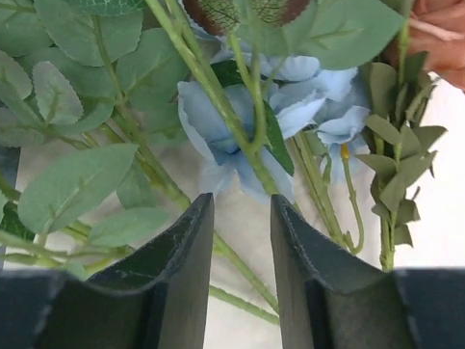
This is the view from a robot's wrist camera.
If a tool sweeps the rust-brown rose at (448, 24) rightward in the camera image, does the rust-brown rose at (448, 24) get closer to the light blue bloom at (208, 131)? no
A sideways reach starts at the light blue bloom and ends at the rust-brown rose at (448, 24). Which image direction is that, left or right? right
